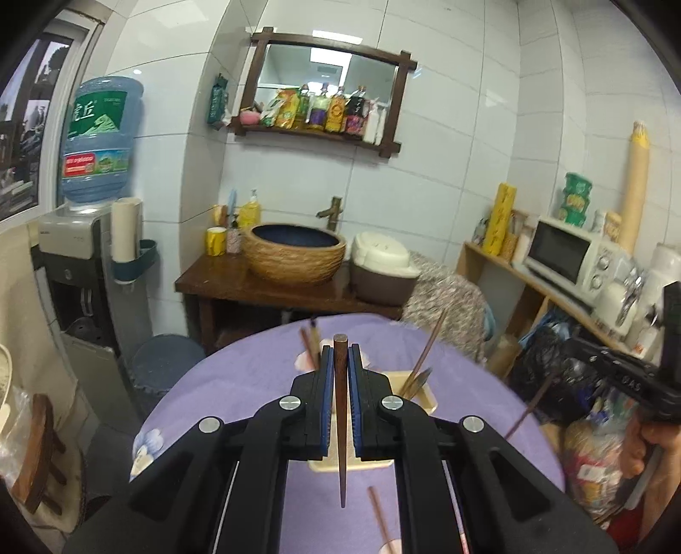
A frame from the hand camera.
In this picture, how far from the camera is the spot at pixel (380, 349) in centimetres? 62.0
distance camera the spot at pixel (368, 508)
(Unit: centimetres) 26.4
So how far away from us is the spot at pixel (358, 269) in this picture in centimetres? 83.0
Can you tell how far the spot at pixel (424, 264) is from the camera in centimetres? 107.4
which one is more distant the spot at pixel (483, 288) or the spot at pixel (405, 99) spot at pixel (483, 288)
